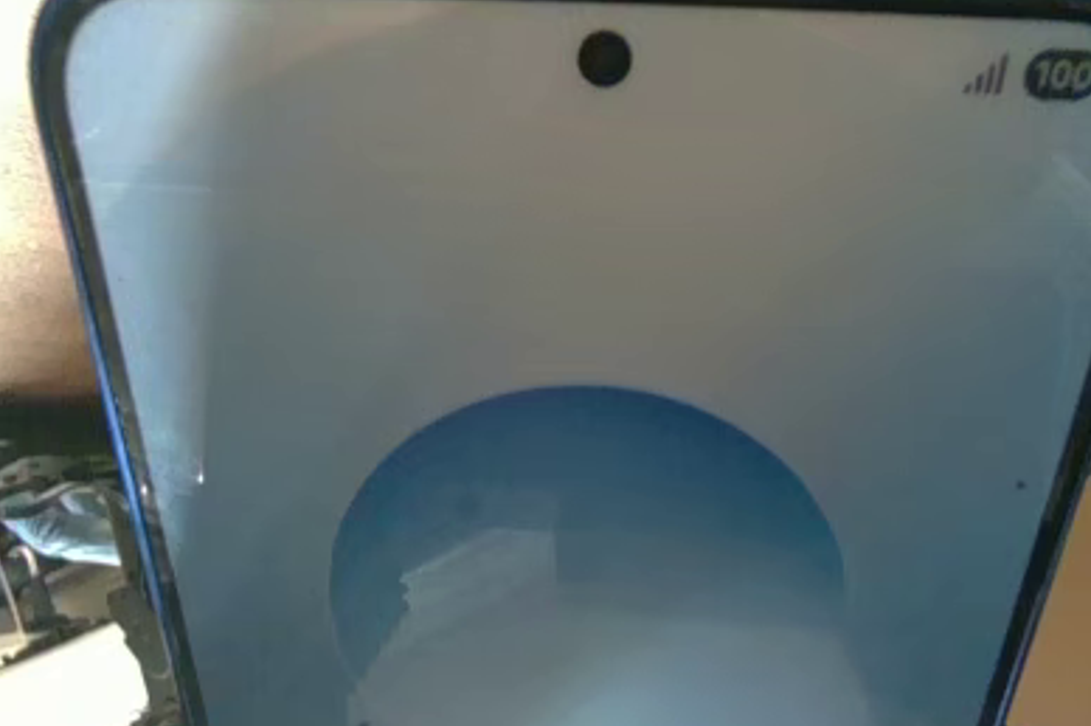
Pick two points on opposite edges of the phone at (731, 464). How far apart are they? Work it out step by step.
Real span ~ 7.5 cm
Opposite edges: (120, 445), (1084, 476)
Apparent span = sqrt((1084 - 120)**2 + (476 - 445)**2) = 964 px
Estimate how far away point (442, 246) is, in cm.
6.3
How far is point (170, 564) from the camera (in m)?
0.08
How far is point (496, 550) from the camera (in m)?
0.07
